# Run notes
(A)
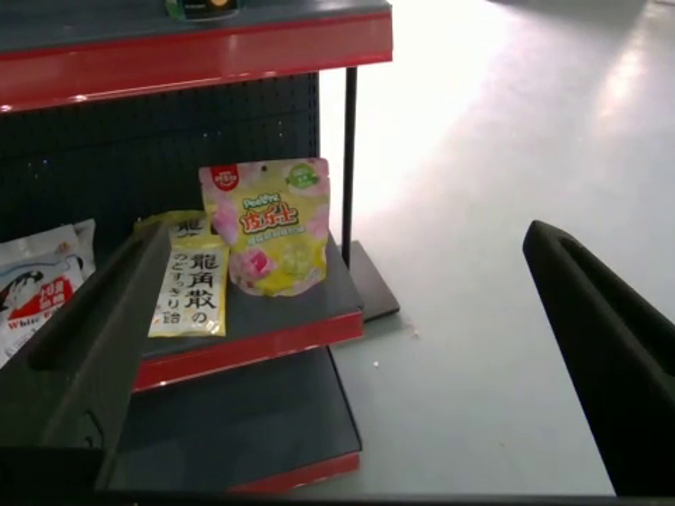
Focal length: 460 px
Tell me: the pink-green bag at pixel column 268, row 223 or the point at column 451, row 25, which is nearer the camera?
Going with the pink-green bag at pixel column 268, row 223.
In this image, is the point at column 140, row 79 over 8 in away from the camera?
yep
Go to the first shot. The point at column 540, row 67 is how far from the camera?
It's roughly 96.9 in from the lens.
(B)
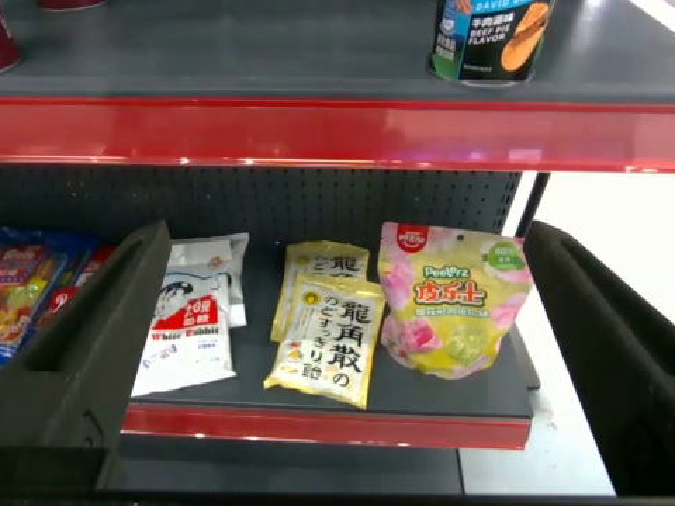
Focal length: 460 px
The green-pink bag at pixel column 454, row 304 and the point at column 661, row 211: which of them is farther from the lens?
The point at column 661, row 211 is deeper.
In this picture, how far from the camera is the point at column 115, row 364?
3.5 in or so.
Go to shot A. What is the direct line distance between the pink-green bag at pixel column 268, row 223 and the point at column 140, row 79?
Best guess: 12.1 in.
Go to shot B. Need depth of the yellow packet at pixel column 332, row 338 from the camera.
I'd say 24.6 in.
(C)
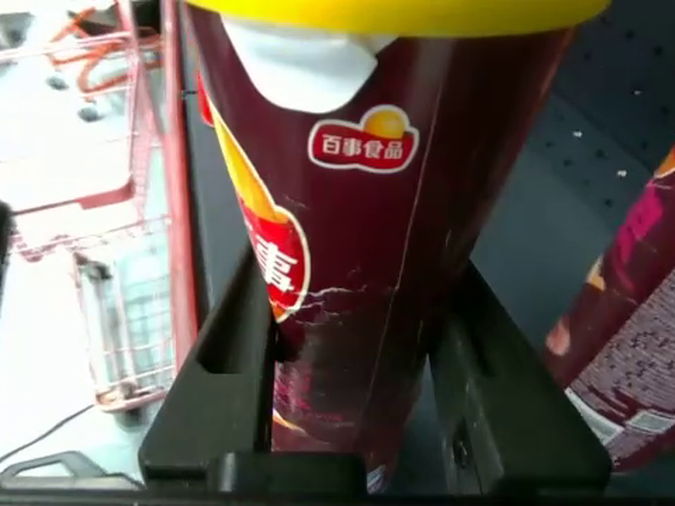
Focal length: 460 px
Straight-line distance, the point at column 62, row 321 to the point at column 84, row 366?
They're about 7.3 in apart.
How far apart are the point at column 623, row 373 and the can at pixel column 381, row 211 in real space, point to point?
Estimated: 6.2 in.
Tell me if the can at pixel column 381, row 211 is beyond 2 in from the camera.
yep
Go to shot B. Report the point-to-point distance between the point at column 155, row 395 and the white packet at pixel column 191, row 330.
It comes to 3.6 in.
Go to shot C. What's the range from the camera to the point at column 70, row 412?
The camera is 45.1 in from the point at column 70, row 412.
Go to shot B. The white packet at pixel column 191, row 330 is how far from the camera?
Depth: 24.1 in.
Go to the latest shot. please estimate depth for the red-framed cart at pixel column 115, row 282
Estimated at 53.7 in.
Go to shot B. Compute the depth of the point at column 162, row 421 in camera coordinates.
Roughly 22.8 in from the viewpoint.
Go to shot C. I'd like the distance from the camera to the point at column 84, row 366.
That's 48.0 in.
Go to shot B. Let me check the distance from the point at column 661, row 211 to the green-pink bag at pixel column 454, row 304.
Roughly 59.6 in.
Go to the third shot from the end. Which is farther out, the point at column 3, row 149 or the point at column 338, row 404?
It's the point at column 338, row 404.
